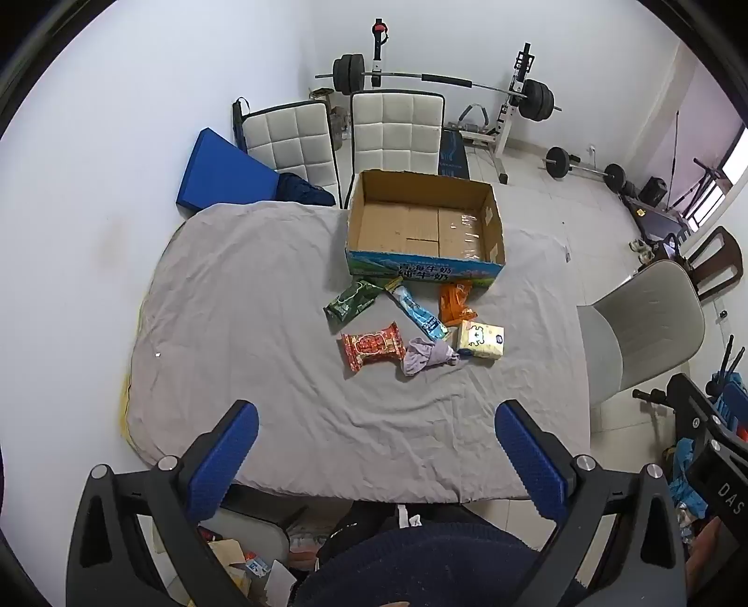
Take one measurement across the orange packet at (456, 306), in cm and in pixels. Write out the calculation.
Actual span ≈ 8.1 cm
Edge pixels: (452, 283), (460, 323)
Span in pixels = sqrt((460 - 452)^2 + (323 - 283)^2) = 41 px
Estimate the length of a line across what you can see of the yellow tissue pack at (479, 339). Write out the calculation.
Actual span ≈ 6.3 cm
Edge pixels: (478, 357), (480, 323)
Span in pixels = sqrt((480 - 478)^2 + (357 - 323)^2) = 34 px
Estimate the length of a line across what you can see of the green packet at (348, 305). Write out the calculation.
Actual span ≈ 9.7 cm
Edge pixels: (334, 319), (372, 283)
Span in pixels = sqrt((372 - 334)^2 + (319 - 283)^2) = 52 px
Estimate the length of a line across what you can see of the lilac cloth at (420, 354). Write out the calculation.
Actual span ≈ 8.6 cm
Edge pixels: (403, 359), (450, 347)
Span in pixels = sqrt((450 - 403)^2 + (359 - 347)^2) = 49 px
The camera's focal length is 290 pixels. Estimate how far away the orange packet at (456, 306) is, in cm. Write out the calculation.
Distance from the camera = focal length * actual span / span in pixels = 290 * 8.1 / 41 = 57.3 cm
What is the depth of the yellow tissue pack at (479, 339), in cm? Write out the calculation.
Distance from the camera = focal length * actual span / span in pixels = 290 * 6.3 / 34 = 53.7 cm
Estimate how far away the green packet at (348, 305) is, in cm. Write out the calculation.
Distance from the camera = focal length * actual span / span in pixels = 290 * 9.7 / 52 = 54.1 cm
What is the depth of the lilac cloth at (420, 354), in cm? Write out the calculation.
Distance from the camera = focal length * actual span / span in pixels = 290 * 8.6 / 49 = 50.9 cm
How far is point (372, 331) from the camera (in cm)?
52.7
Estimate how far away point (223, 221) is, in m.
0.639
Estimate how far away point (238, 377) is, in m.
0.487
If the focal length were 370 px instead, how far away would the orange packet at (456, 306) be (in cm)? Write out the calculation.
Distance from the camera = focal length * actual span / span in pixels = 370 * 8.1 / 41 = 73.1 cm
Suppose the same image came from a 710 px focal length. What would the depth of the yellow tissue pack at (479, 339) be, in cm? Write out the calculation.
Distance from the camera = focal length * actual span / span in pixels = 710 * 6.3 / 34 = 131.6 cm
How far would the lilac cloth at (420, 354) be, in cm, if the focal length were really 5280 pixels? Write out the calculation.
Distance from the camera = focal length * actual span / span in pixels = 5280 * 8.6 / 49 = 926.7 cm
